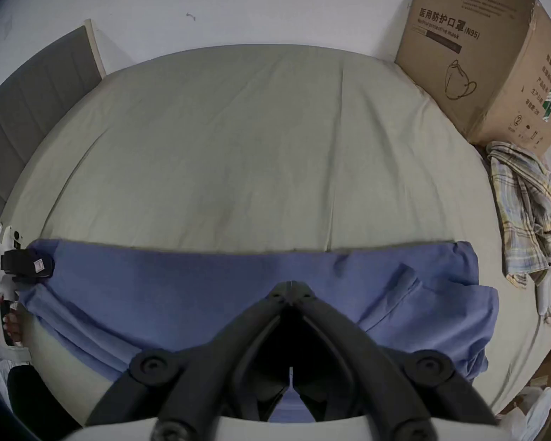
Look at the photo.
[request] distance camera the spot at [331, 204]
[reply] The estimated depth of the spot at [331, 204] from the camera is 23.0 cm.
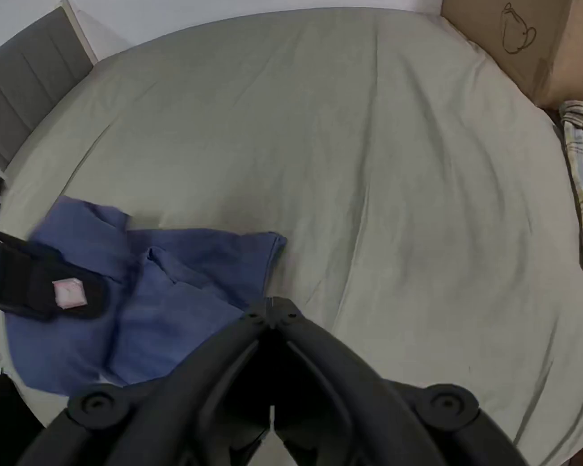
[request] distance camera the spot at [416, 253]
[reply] The estimated depth of the spot at [416, 253] from the camera is 22.7 cm.
